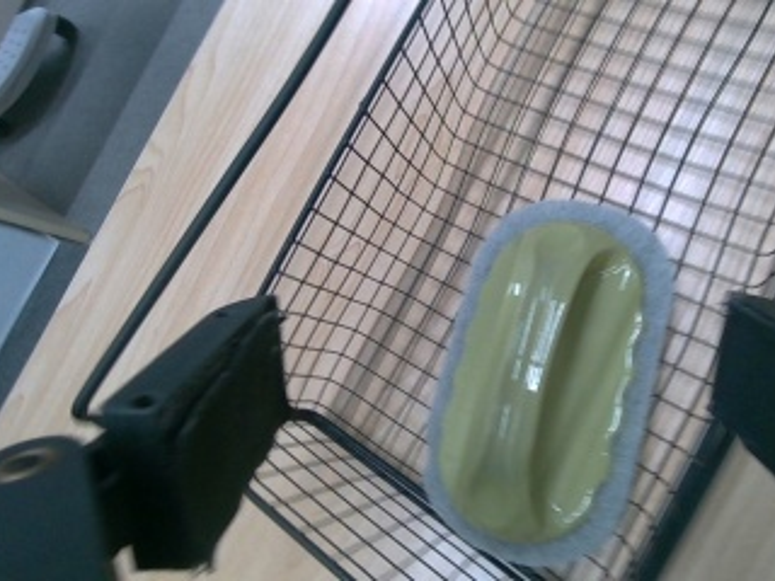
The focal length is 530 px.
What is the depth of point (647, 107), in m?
0.226
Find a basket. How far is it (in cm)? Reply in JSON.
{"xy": [705, 114], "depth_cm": 21.6}
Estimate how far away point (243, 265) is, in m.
0.294
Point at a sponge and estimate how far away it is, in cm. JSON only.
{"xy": [541, 405], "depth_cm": 18.0}
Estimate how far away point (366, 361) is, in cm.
25.1
